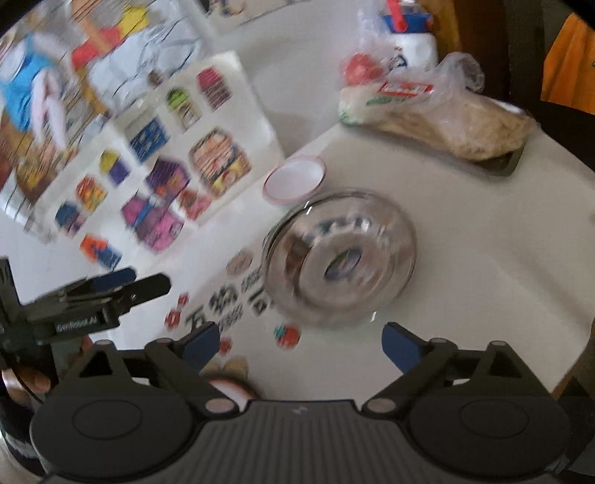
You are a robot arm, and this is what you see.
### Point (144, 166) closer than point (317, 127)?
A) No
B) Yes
B

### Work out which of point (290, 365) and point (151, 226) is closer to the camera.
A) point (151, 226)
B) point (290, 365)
B

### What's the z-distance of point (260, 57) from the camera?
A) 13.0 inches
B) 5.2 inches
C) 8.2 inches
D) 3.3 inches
A

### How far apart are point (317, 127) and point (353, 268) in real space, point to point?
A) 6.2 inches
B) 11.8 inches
B

